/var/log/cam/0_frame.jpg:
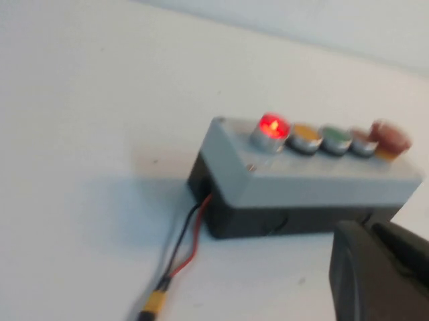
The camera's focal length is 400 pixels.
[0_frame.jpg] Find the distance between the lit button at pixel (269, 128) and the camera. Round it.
31 centimetres
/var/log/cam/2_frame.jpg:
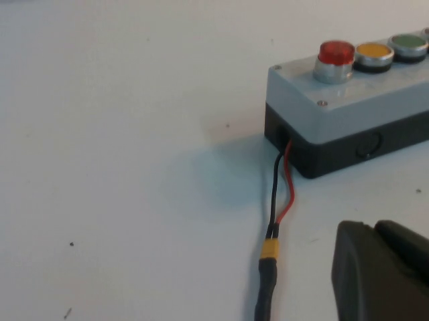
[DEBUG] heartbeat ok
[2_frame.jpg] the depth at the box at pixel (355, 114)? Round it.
28 centimetres
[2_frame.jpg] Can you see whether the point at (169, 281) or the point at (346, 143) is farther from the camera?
the point at (346, 143)
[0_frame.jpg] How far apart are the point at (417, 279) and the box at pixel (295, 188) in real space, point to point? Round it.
23 centimetres
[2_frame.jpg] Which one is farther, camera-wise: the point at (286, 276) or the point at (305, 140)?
the point at (305, 140)
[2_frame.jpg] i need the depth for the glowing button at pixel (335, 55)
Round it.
28 centimetres
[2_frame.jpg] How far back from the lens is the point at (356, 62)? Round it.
30 centimetres
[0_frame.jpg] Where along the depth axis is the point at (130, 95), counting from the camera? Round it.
45 centimetres
